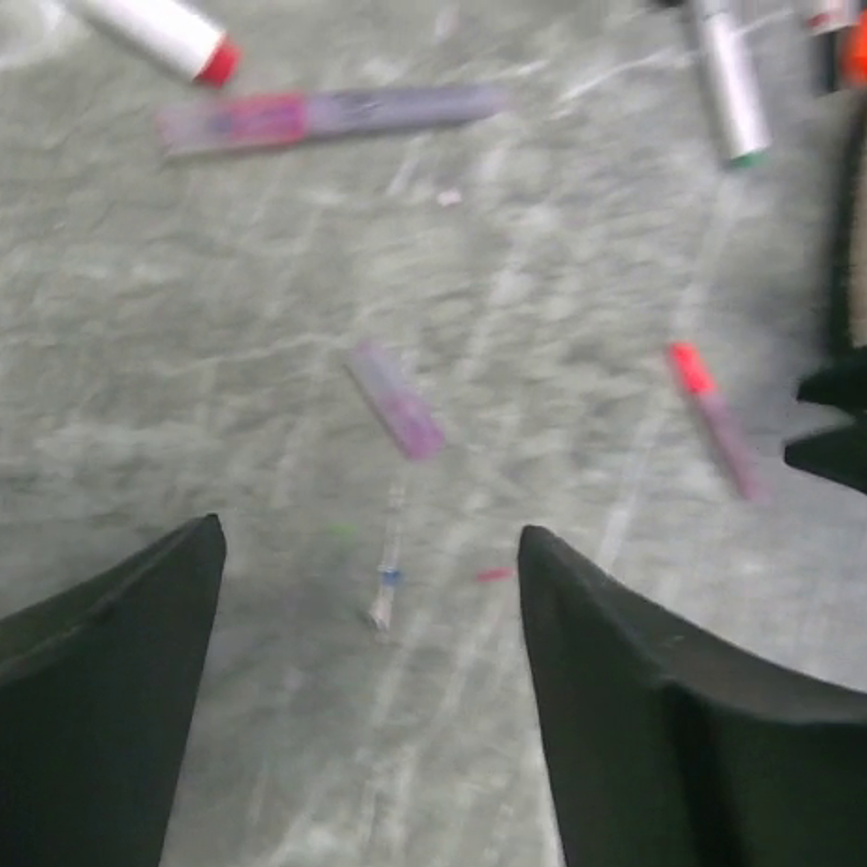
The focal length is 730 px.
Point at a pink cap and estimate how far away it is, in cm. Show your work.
Location: (224, 60)
Opposite edges: (209, 83), (234, 46)
Size in the image = √((234 - 209)² + (83 - 46)²) = 45 px
Actual size ≈ 1.1 cm
Depth = focal length × actual size / size in the image = 730 × 1.1 / 45 = 17.8 cm
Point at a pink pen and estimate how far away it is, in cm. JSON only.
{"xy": [696, 381], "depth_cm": 32.6}
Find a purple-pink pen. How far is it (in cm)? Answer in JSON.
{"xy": [403, 411], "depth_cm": 23.3}
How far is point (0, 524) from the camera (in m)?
0.164
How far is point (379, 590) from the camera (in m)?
0.231
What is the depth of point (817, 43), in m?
0.395
